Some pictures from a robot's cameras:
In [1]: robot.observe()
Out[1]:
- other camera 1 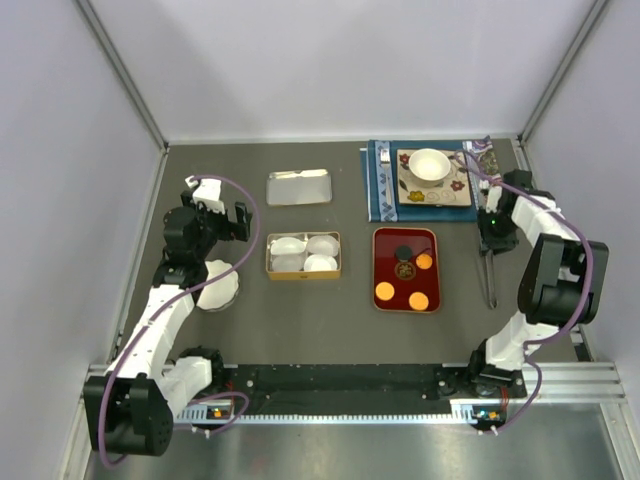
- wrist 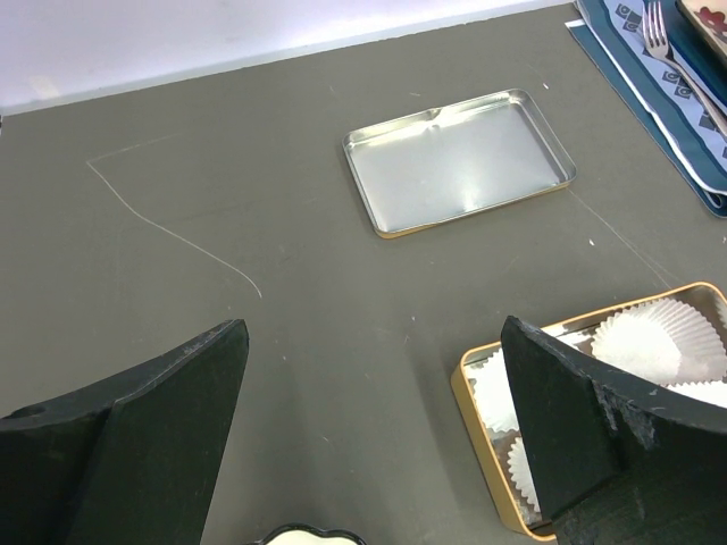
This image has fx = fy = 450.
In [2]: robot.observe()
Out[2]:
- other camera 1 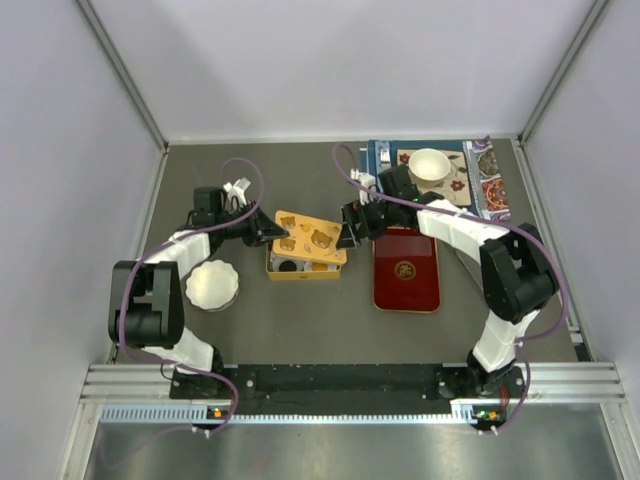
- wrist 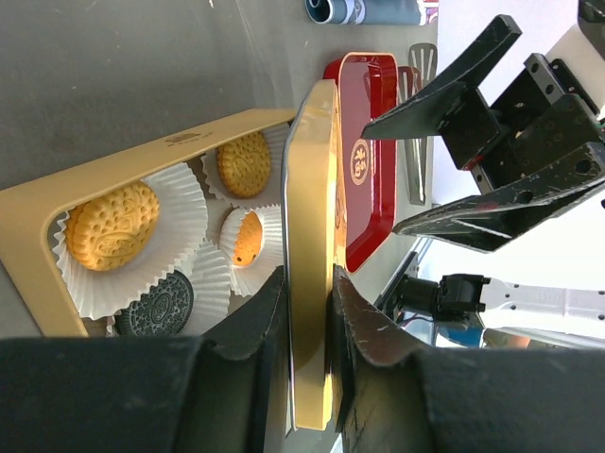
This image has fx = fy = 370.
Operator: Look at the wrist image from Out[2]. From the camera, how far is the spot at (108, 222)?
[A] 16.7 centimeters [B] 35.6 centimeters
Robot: A
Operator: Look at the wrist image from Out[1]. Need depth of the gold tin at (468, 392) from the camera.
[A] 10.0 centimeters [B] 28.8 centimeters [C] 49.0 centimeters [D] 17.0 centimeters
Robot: B
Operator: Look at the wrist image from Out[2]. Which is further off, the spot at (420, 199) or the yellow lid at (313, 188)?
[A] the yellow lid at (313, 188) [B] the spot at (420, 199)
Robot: B
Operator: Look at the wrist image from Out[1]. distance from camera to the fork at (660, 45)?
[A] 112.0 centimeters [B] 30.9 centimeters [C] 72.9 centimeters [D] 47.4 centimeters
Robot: D
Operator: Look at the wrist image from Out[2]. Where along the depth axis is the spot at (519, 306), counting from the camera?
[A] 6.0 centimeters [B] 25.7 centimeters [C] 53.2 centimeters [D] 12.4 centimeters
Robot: C
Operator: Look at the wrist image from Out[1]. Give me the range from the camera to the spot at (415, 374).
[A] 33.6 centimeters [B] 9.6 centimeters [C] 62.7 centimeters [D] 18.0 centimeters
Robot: A
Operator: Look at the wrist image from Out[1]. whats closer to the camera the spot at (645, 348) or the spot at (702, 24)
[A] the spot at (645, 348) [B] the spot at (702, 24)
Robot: A
